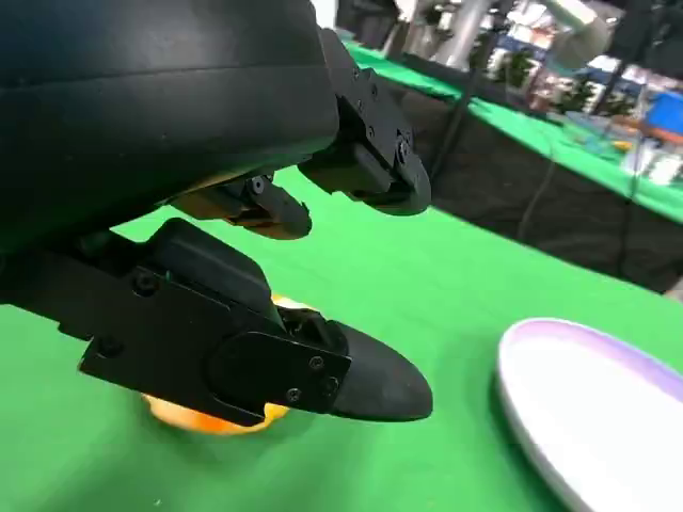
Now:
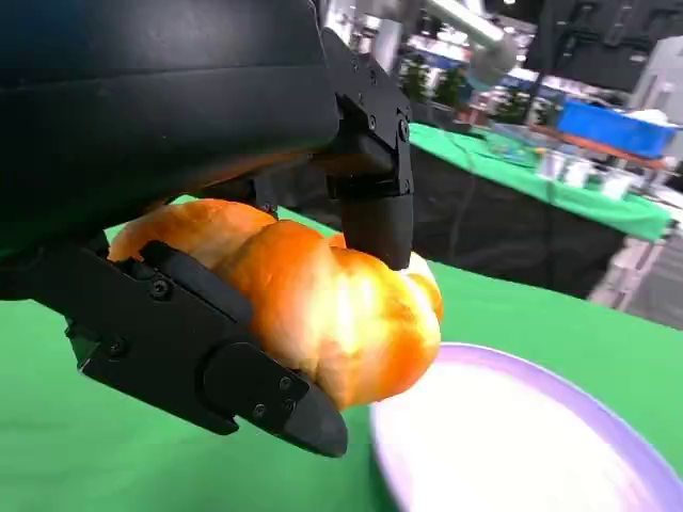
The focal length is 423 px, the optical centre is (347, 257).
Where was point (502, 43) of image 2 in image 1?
[591, 25]
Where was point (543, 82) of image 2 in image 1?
[623, 72]
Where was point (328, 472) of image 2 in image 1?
[458, 419]
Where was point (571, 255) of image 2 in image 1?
[645, 255]
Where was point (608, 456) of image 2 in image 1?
out of view
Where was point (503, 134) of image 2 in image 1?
[580, 124]
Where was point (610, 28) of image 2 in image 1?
out of view
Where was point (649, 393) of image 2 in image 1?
out of view
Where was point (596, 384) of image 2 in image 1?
out of view
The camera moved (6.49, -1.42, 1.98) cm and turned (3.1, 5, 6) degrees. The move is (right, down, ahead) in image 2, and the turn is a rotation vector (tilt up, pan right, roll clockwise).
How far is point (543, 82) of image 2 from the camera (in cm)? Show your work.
Match in image 1: (623, 72)
Lens distortion: small
Corrected for the turn = (623, 72) rotated by (-3.1, -5, -6) degrees = (550, 83)
Shift in x = 550 - 543 = 7 px, too small to triangulate
Depth by eye ≈ 232.9 cm
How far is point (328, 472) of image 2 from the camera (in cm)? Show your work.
Match in image 1: (458, 419)
Lens distortion: small
Corrected for the turn = (458, 419) rotated by (-3.1, -5, -6) degrees = (439, 431)
Shift in x = 439 - 328 = 111 px
Pixels from centre = 439 - 347 = 92 px
Depth = (focal length · move right - pixels from centre · move ahead) / shift = (423 · 6.49 - 92 · 1.98) / 111 = (2745.27 - 182.16) / 111 = 2563.11 / 111 = 23.1 cm
